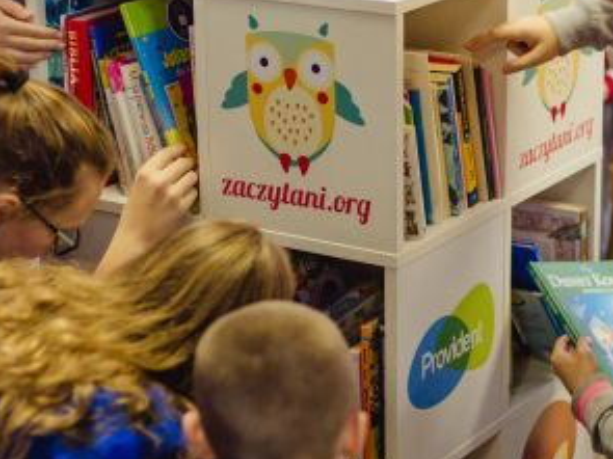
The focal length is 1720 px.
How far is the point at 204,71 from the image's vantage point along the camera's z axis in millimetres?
2337

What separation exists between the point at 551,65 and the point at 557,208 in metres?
0.27

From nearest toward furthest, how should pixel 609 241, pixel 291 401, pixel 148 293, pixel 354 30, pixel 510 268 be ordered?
pixel 291 401
pixel 148 293
pixel 354 30
pixel 510 268
pixel 609 241

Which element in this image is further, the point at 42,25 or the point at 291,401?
the point at 42,25

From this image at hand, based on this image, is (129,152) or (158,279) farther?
(129,152)

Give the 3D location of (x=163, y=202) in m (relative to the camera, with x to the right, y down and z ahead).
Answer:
(-0.19, -0.04, 2.33)

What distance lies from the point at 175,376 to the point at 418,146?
62cm

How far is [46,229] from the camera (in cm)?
217

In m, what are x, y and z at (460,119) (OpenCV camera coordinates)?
(0.21, -0.15, 2.37)

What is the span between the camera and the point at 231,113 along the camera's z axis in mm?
2328

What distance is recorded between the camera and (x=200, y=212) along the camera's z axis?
2417 mm

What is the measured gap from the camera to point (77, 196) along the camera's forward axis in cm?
217

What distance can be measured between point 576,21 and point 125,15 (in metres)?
0.63

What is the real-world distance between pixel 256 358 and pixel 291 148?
0.80 meters

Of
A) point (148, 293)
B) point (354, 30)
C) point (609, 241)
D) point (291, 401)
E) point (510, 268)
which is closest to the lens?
point (291, 401)

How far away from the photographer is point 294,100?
2.26m

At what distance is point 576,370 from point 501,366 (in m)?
0.19

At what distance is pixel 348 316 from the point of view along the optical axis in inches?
94.1

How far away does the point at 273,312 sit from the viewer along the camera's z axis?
1.56m

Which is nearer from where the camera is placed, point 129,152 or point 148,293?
point 148,293

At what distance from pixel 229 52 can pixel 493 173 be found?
1.41ft

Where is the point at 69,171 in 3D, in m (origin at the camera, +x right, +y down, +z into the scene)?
(-0.29, -0.07, 2.15)

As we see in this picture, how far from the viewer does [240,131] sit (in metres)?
2.33
